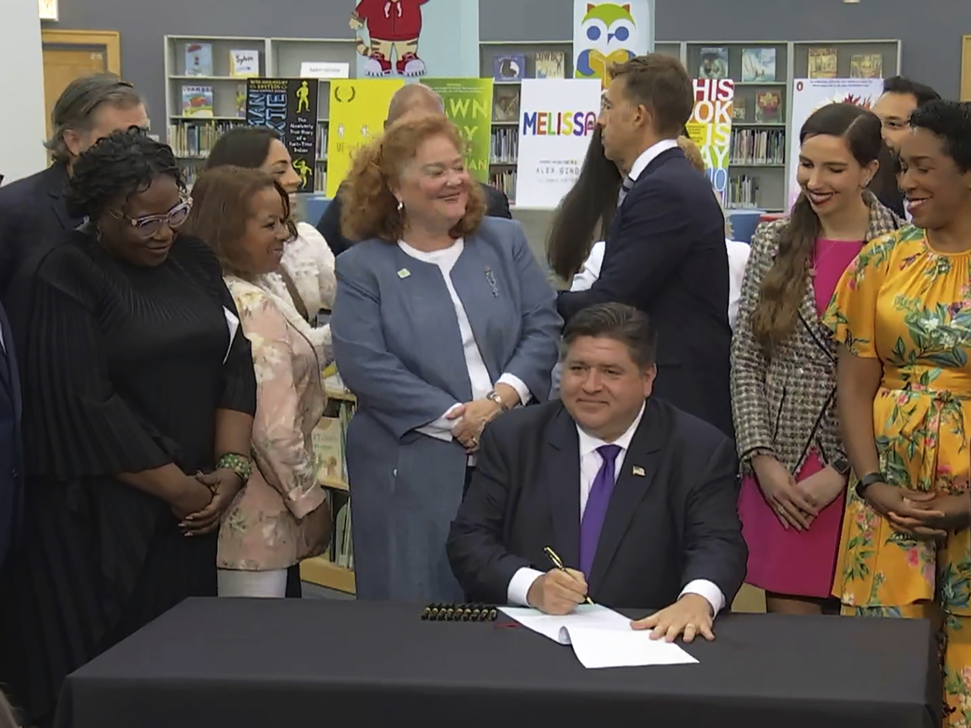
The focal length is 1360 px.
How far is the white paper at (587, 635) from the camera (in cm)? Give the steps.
Edges: (498, 607), (697, 662)
Real size ≈ 33.7 cm
Size in pixels = √((697 − 498)² + (662 − 607)²) = 206 px
Depth = focal length × real size / size in pixels = 1360 × 33.7 / 206 = 222.5 cm
